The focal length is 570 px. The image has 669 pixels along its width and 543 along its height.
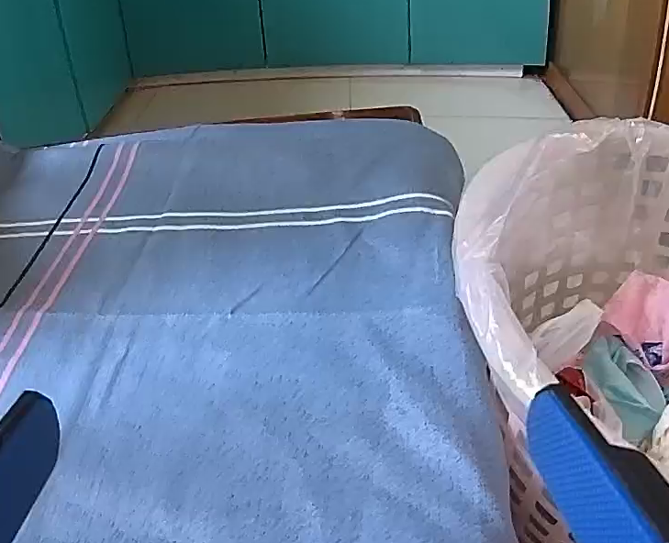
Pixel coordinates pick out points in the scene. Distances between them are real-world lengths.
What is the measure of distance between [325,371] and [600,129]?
0.224 meters

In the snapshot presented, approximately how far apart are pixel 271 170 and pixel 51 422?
0.299 metres

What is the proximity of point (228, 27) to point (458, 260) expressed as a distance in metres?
1.501

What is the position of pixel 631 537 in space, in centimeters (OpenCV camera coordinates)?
(4.4, 4.0, 6.8)

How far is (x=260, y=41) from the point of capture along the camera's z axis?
5.056ft

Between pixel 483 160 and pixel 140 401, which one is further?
pixel 483 160

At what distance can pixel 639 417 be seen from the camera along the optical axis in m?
0.289

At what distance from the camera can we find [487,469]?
0.681 feet

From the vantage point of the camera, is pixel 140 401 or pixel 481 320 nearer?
pixel 481 320

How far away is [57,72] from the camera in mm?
1161

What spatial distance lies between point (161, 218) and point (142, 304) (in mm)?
80

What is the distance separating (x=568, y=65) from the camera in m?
1.408

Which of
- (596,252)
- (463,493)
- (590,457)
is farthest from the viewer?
(596,252)

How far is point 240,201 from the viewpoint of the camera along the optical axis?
0.359 m

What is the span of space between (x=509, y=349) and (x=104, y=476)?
16.9 centimetres

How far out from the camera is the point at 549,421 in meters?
0.103

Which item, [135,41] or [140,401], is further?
[135,41]

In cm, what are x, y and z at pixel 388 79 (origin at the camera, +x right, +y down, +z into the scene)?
(16.4, -56.3, 159.3)

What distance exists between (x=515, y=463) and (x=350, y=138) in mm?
263

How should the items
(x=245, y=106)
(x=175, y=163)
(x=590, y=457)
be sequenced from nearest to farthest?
(x=590, y=457) < (x=175, y=163) < (x=245, y=106)

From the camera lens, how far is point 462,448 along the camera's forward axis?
21.4 centimetres

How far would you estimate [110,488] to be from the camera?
20.8cm

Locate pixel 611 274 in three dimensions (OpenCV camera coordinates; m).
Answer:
(0.201, 0.005, 0.375)
